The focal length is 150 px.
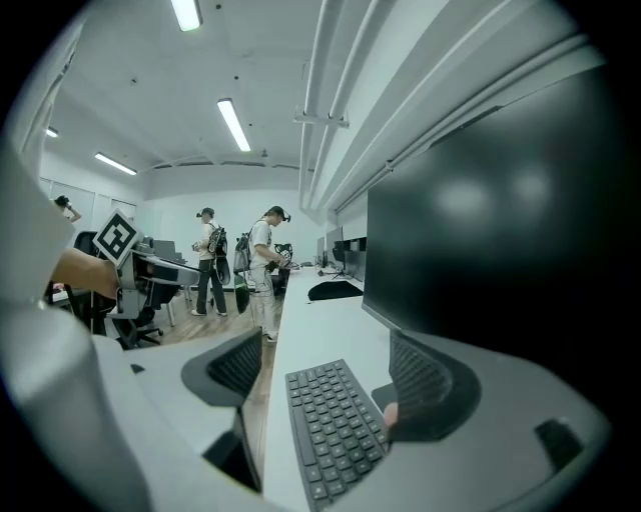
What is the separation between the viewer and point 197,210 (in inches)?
126.79

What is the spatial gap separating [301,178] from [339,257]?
4.656 feet

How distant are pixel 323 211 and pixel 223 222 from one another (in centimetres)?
251.2

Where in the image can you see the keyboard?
(330, 425)

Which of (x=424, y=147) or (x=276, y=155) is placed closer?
(x=424, y=147)

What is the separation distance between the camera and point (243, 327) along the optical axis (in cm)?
187.0

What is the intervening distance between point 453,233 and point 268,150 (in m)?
4.091

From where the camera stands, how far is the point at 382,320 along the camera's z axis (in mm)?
297

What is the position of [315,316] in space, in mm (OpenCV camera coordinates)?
(-27, 260, 605)

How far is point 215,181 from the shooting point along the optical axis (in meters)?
3.330

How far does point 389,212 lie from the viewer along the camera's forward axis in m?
0.301

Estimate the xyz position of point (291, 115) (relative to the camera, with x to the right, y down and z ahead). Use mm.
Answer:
(-532, -2423, 2051)

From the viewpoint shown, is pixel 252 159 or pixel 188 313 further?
pixel 252 159

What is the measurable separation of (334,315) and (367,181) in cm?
153.1

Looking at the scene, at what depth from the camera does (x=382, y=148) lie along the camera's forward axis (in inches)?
39.03

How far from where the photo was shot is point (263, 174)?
3.610m

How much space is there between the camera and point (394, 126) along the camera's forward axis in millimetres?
756

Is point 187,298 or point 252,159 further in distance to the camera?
point 252,159
